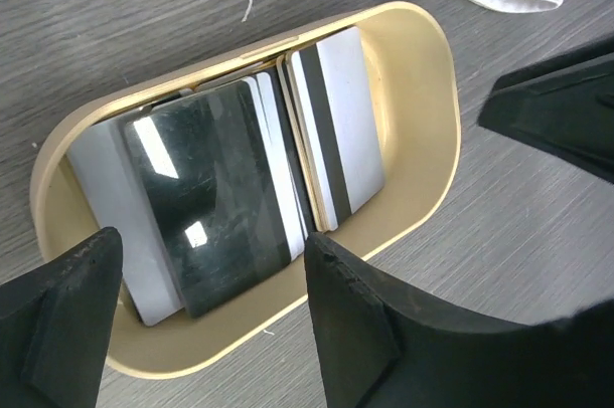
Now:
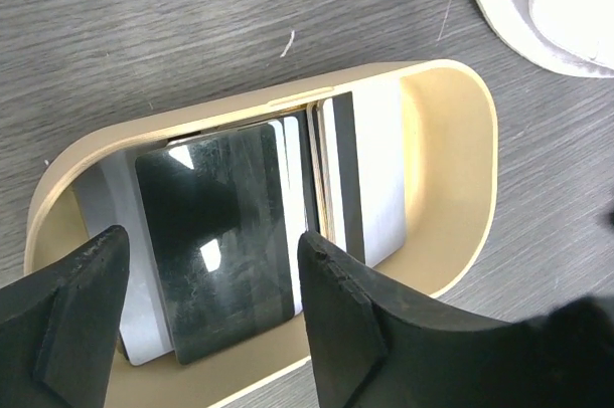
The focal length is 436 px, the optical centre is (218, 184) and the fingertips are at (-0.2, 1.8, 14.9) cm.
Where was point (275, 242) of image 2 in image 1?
[264, 193]
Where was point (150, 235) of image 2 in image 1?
[149, 201]
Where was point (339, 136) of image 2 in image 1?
[310, 87]
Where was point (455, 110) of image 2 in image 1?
[413, 50]
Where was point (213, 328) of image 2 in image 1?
[218, 280]
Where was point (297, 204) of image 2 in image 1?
[280, 154]
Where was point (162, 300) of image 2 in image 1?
[167, 260]
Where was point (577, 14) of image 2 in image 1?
out of view
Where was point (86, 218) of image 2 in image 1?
[79, 191]
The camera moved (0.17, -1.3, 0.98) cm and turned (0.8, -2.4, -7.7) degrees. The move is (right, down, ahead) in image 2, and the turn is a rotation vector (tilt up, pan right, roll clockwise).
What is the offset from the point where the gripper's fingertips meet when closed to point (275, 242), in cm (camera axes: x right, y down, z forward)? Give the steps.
In image 1: (264, 193)
Lens distortion: small
Corrected for the turn = (264, 193) rotated by (-0.8, 2.4, 7.7) degrees = (280, 206)
Shift in y = 206 - 242 = -36 px
Pixels from centre = 206 - 184 = 22 px
Depth = (focal length * move down - pixels from centre * move ahead) / shift = (436 * (-1.3) - 22 * 0.98) / (-36) = (-566.8 - 21.56) / (-36) = -588.36 / (-36) = 16.3 cm
Right of the camera = (x - centre x) * depth / focal length = (275 - 218) * 16.3 / 436 = 2.1 cm
Down from the camera = (y - centre y) * depth / focal length = (242 - 184) * 16.3 / 436 = 2.2 cm
From the fingertips = (right, down, depth) - fingertips = (2.1, 2.2, 16.3) - (-0.2, 1.8, 14.9) = (2.3, 0.4, 1.4) cm
If I closed now, would that point be between the fingertips? maybe
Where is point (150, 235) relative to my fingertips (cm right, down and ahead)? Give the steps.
In image 1: (149, 201)
Lens distortion: small
Corrected for the turn = (149, 201) rotated by (-0.8, 2.4, 7.7) degrees = (165, 199)
Shift in y = 199 - 235 = -36 px
Pixels from centre = 199 - 184 = 15 px
Depth = (focal length * move down - pixels from centre * move ahead) / shift = (436 * (-1.3) - 15 * 0.98) / (-36) = (-566.8 - 14.7) / (-36) = -581.5 / (-36) = 16.2 cm
Right of the camera = (x - centre x) * depth / focal length = (150 - 218) * 16.2 / 436 = -2.5 cm
Down from the camera = (y - centre y) * depth / focal length = (235 - 184) * 16.2 / 436 = 1.9 cm
From the fingertips = (right, down, depth) - fingertips = (-2.5, 1.9, 16.2) - (-0.2, 1.8, 14.9) = (-2.3, 0.1, 1.3) cm
If I closed now, would that point be between the fingertips? maybe
